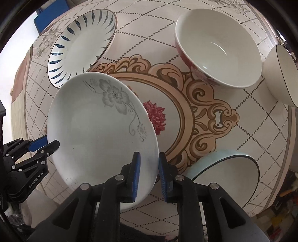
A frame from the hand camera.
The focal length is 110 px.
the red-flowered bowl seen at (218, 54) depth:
13 cm
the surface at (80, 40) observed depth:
17 cm
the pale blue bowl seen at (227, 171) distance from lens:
15 cm
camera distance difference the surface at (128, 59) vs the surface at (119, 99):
2 cm
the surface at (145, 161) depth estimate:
13 cm
